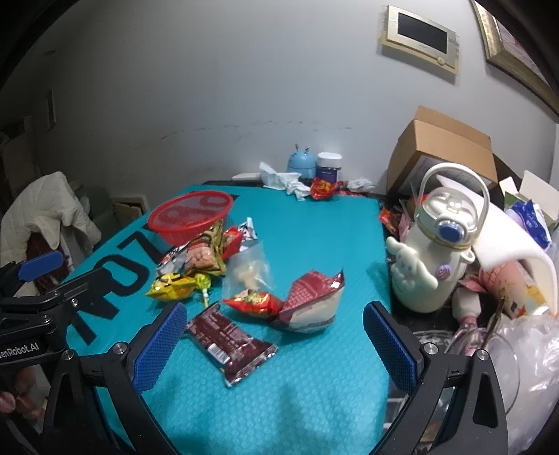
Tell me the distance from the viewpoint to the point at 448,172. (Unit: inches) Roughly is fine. 13 inches.
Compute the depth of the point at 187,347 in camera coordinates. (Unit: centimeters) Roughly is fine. 22 centimeters.
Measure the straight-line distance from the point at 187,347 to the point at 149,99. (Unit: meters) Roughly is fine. 0.91 meters.
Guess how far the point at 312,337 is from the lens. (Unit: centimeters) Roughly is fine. 23 centimeters.
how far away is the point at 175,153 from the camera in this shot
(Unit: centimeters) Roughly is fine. 74 centimeters.
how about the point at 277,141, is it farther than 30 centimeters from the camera Yes.
